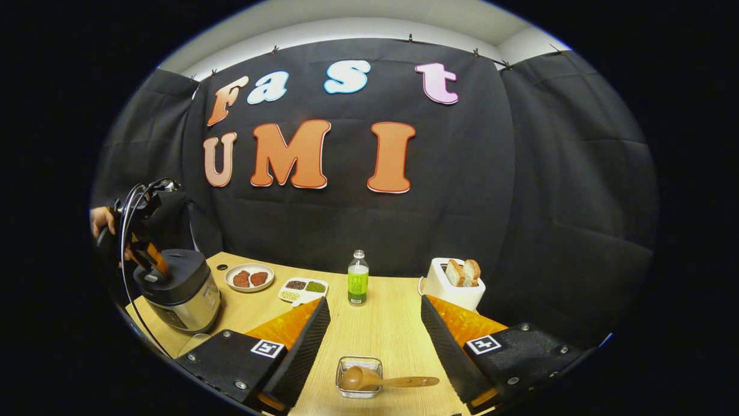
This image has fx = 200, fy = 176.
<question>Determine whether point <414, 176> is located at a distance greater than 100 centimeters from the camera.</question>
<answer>No</answer>
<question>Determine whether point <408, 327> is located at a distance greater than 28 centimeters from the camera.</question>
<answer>Yes</answer>
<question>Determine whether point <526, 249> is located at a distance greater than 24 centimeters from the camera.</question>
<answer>Yes</answer>
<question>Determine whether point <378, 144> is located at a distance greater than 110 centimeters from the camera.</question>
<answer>No</answer>
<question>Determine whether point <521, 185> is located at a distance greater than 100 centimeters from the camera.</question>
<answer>No</answer>
